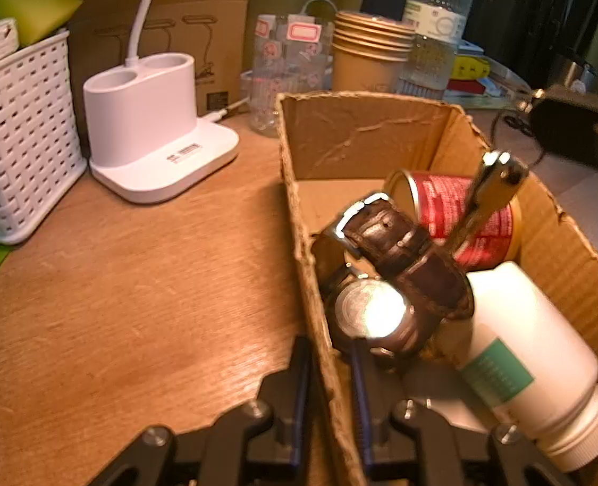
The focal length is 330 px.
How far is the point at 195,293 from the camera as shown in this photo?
15.5 cm

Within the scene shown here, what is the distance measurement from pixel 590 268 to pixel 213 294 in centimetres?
18.0

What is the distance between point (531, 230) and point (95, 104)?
26.9 cm

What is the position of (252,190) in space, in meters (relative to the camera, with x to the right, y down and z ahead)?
(-0.031, -0.035, 0.216)

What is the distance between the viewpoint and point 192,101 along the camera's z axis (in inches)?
9.28

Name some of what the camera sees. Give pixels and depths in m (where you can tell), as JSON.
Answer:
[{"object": "red can", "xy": [439, 199], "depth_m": 0.136}, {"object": "watch", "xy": [382, 290]}, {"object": "glass", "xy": [287, 67]}, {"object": "lit lamp", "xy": [154, 136], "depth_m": 0.212}, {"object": "key", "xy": [489, 194], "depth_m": 0.087}, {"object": "white bottle", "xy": [521, 359], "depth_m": 0.090}]

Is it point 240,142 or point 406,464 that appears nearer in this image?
point 406,464

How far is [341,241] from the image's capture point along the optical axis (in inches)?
3.86

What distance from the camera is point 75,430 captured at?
0.097 metres

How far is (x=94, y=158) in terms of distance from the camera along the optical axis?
201mm

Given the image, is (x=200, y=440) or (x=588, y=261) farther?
(x=588, y=261)

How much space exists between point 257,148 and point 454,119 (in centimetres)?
15.2

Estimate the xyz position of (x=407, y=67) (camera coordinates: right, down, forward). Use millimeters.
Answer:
(102, -175, 276)

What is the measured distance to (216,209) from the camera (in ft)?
0.652

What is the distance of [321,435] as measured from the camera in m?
0.113

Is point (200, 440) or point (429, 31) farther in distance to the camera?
point (429, 31)

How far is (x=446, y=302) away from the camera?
87 millimetres

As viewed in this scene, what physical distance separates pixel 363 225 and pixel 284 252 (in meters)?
0.088
